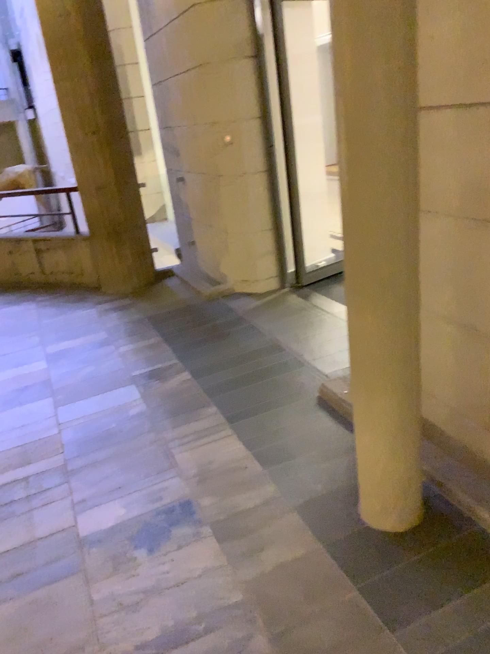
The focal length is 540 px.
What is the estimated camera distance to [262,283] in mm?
4379

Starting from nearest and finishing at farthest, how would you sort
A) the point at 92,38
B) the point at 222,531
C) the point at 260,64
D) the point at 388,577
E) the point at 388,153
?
the point at 388,153, the point at 388,577, the point at 222,531, the point at 260,64, the point at 92,38

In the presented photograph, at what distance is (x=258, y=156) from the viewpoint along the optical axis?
4074 mm

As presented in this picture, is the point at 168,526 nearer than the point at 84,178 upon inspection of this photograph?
Yes

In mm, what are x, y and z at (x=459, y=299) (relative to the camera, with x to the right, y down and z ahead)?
(826, -80, 2082)

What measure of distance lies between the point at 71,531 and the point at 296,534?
0.86 m

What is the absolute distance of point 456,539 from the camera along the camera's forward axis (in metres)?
1.78

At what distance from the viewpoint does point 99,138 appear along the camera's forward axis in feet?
14.6

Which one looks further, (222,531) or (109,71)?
(109,71)

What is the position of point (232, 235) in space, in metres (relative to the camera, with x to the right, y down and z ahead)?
(-0.09, -0.68, 4.38)

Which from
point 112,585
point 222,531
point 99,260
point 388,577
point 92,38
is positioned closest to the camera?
point 388,577

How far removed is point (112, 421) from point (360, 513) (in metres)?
1.41

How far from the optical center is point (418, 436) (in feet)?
7.45

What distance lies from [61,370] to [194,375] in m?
0.93

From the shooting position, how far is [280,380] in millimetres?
2957

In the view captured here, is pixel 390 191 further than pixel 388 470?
No

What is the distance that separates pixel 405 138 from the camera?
4.71 ft

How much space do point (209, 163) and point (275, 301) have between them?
1198 millimetres

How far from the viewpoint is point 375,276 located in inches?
60.9

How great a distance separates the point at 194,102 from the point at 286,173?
0.98 meters

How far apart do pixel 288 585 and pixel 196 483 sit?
0.65 m

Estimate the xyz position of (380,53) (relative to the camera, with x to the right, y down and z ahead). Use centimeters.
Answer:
(34, -65, 134)

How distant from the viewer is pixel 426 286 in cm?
215
